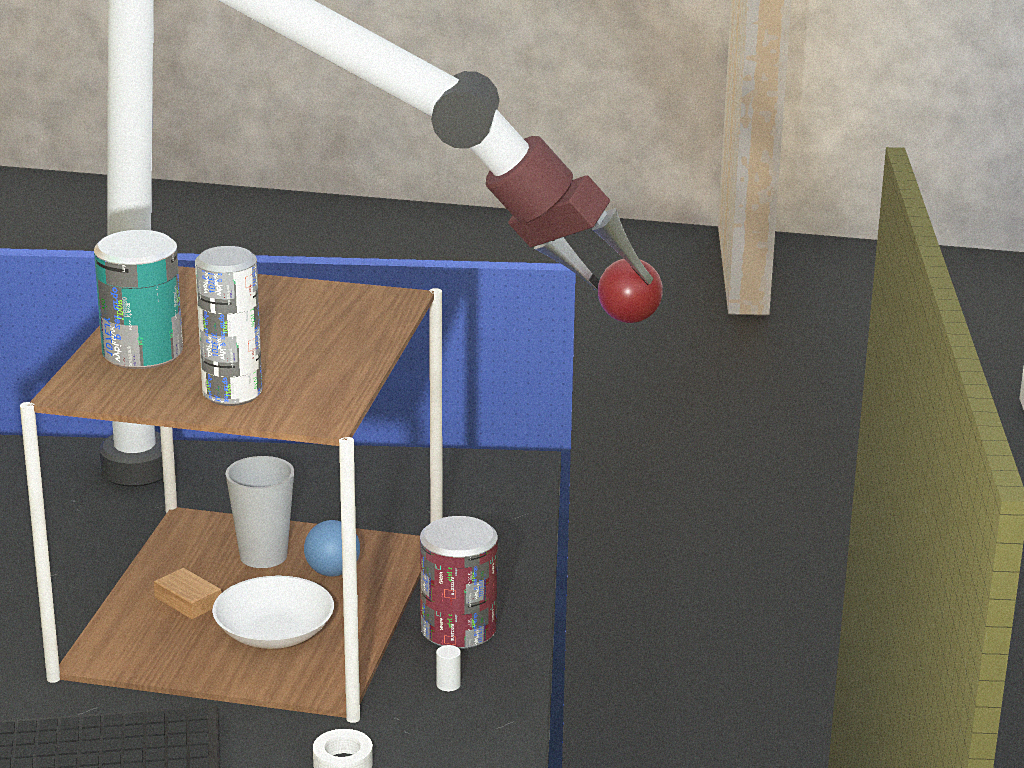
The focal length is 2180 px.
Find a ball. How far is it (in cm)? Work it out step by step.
Position in the image: (326, 548)
Opposite edges: (322, 522), (323, 574)
Apparent size = sqrt((323 - 322)^2 + (574 - 522)^2) = 52 px
True size ≈ 5.2 cm
Distance from the camera = focal length * true size / apparent size = 2180 * 5.2 / 52 = 218.0 cm
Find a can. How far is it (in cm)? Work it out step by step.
Position in the image: (138, 299)
Opposite edges: (134, 230), (142, 368)
Apparent size = sqrt((142 - 134)^2 + (368 - 230)^2) = 138 px
True size ≈ 12.7 cm
Distance from the camera = focal length * true size / apparent size = 2180 * 12.7 / 138 = 200.6 cm
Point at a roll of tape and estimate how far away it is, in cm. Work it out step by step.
Position in the image: (343, 745)
Opposite edges: (313, 748), (371, 748)
Apparent size = 371 - 313 = 58 px
True size ≈ 5.1 cm
Distance from the camera = focal length * true size / apparent size = 2180 * 5.1 / 58 = 191.7 cm
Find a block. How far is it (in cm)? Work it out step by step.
Position in the image: (186, 593)
Opposite edges: (175, 609), (194, 575)
Apparent size = sqrt((194 - 175)^2 + (609 - 575)^2) = 39 px
True size ≈ 4.0 cm
Distance from the camera = focal length * true size / apparent size = 2180 * 4.0 / 39 = 223.6 cm
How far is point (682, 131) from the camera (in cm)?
477.0
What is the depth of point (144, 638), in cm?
210.1
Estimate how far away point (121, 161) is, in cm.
222.7
